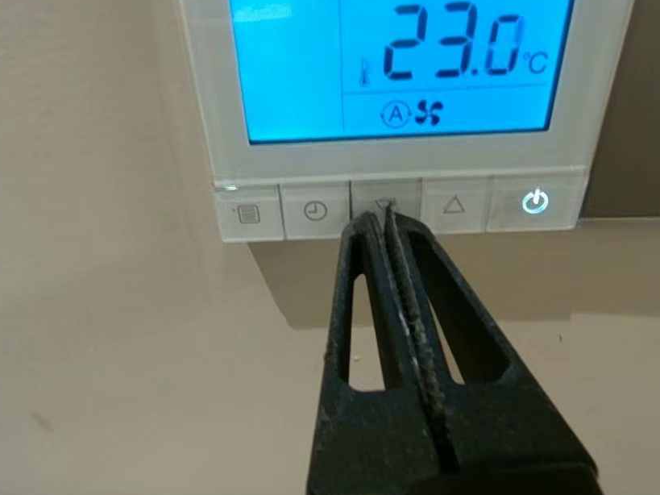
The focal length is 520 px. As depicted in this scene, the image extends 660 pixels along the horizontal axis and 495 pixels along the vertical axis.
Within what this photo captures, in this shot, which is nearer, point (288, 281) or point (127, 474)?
point (288, 281)

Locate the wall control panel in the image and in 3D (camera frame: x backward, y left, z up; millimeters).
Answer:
(291,160), at (-114, 8, 19)

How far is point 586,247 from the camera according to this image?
14.5cm

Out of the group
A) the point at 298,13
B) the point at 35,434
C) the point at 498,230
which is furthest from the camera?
the point at 35,434

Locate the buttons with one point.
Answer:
(387, 201)

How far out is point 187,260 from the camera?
0.148 metres

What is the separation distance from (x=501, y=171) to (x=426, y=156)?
1.7 cm

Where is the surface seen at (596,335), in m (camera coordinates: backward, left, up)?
(-0.163, -0.083, -0.028)

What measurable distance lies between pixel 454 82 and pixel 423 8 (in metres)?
0.016

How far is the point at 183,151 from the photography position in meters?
0.130

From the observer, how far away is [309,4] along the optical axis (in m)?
0.098

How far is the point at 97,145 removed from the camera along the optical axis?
12.9cm

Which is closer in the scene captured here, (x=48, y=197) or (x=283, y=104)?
(x=283, y=104)

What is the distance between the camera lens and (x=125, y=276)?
151 mm

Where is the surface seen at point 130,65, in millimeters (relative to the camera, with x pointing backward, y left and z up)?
(-119, 46, 42)

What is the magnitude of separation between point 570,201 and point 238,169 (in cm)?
7.4

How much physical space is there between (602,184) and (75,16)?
0.401ft

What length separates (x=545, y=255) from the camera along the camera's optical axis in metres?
0.146

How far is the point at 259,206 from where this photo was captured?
120mm
